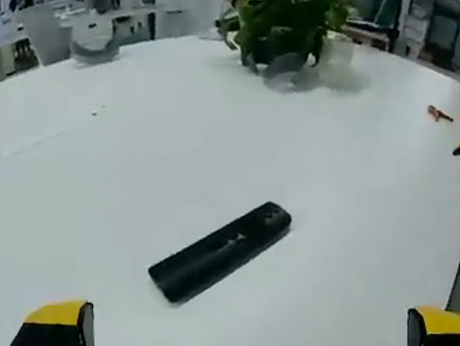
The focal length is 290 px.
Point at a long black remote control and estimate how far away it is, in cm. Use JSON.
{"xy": [194, 268], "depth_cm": 22.6}
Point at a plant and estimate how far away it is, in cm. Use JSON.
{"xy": [285, 15], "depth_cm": 63.6}
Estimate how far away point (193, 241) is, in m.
0.266
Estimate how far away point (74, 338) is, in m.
0.064
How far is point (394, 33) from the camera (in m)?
1.508
